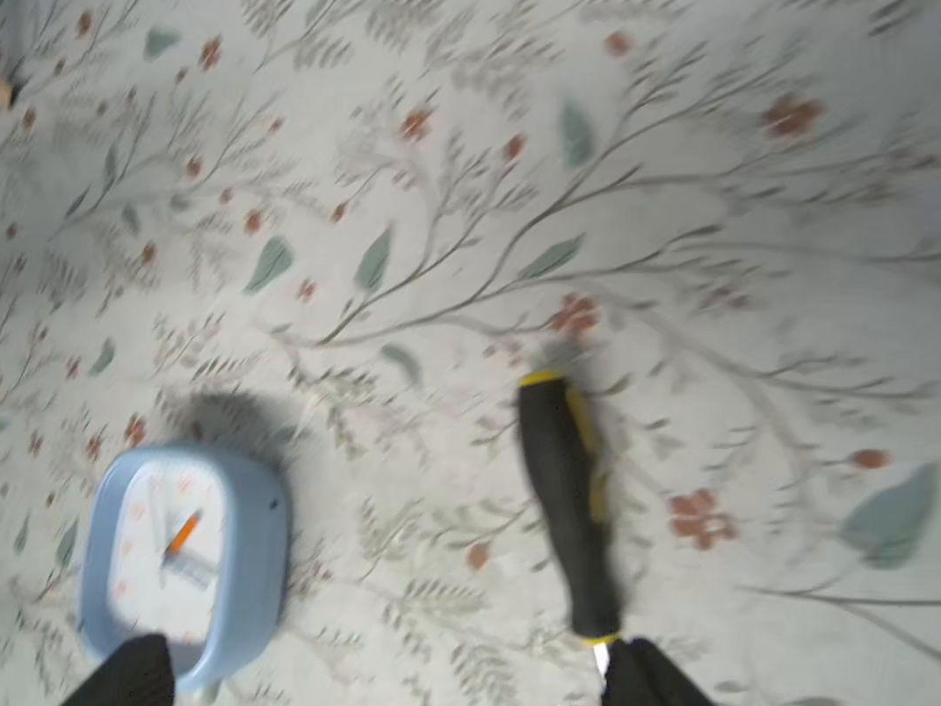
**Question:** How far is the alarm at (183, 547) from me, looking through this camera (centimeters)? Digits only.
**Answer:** 28

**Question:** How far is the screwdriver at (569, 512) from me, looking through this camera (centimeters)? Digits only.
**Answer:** 20

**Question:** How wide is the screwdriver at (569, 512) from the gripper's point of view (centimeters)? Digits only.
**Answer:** 2

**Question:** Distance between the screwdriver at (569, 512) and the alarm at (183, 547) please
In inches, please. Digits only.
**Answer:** 7

